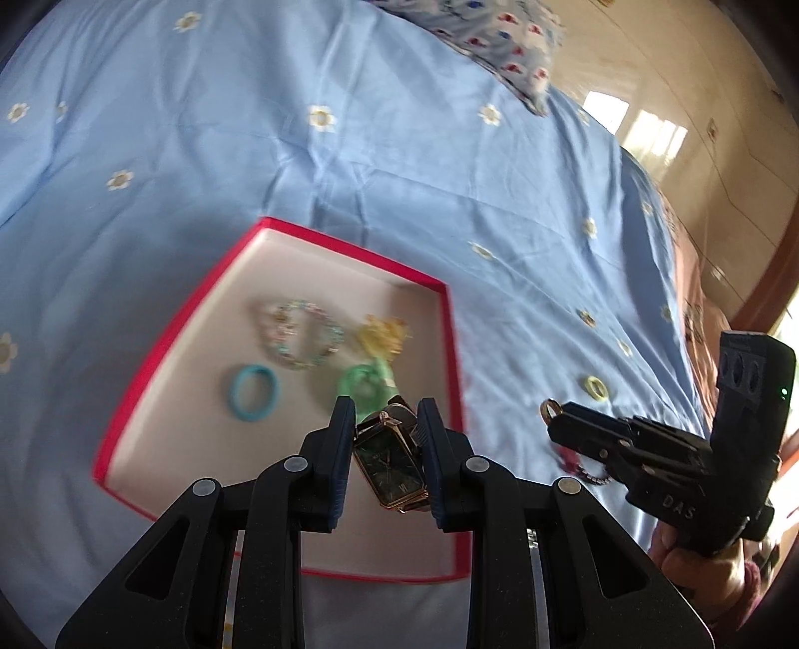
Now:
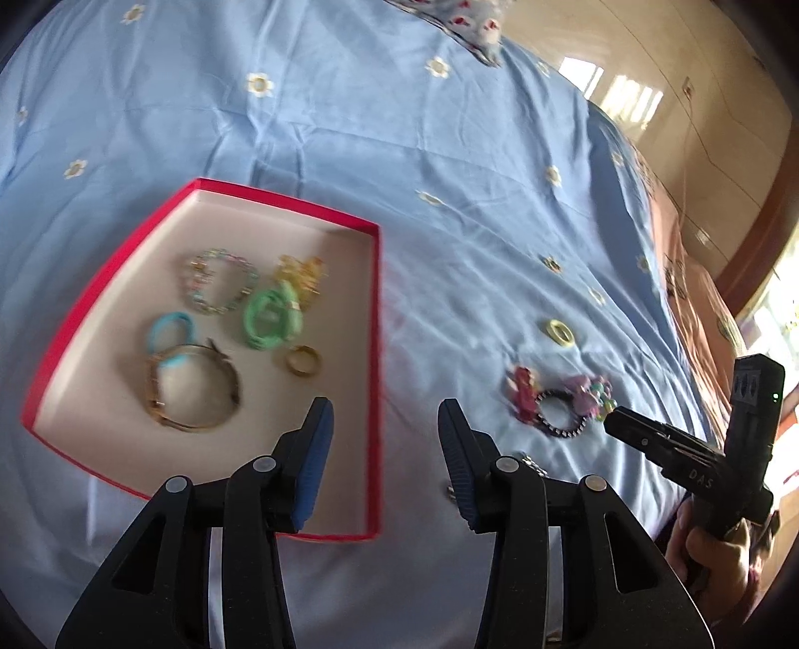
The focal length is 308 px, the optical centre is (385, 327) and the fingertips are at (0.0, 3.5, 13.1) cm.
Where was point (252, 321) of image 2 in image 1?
[348, 391]
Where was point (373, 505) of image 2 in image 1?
[461, 550]
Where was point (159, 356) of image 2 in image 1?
[243, 411]
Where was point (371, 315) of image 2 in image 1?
[448, 376]
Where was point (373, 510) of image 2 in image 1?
[461, 555]
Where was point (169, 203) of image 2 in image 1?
[241, 242]
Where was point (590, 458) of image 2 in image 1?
[618, 501]
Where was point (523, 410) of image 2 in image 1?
[568, 462]
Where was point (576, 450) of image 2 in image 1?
[607, 495]
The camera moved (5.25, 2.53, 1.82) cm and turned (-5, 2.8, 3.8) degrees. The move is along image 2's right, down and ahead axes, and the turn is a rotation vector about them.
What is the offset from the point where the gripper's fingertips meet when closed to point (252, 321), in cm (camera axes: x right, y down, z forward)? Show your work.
Same point in image 1: (348, 391)
Lens distortion: too large to triangulate
Depth by eye ≈ 19.8 cm
Right of the camera ≈ -9.1 cm
Down from the camera ≈ -0.5 cm
From the fingertips = (right, down, depth) - fingertips = (-9.1, -0.5, 19.8) - (0.0, 3.5, 13.1) = (-9.1, -4.0, 6.7) cm
Would closing now pinch that exact spot? no
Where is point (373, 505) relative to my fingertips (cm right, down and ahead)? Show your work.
Same point in image 1: (461, 550)
Lens distortion: too large to triangulate
Depth by eye ≈ 13.8 cm
Right of the camera ≈ -0.6 cm
Down from the camera ≈ 9.0 cm
From the fingertips = (right, down, depth) - fingertips = (-0.6, 9.0, 13.8) - (0.0, 3.5, 13.1) = (-0.6, 5.5, 0.7) cm
Would closing now pinch that exact spot? no
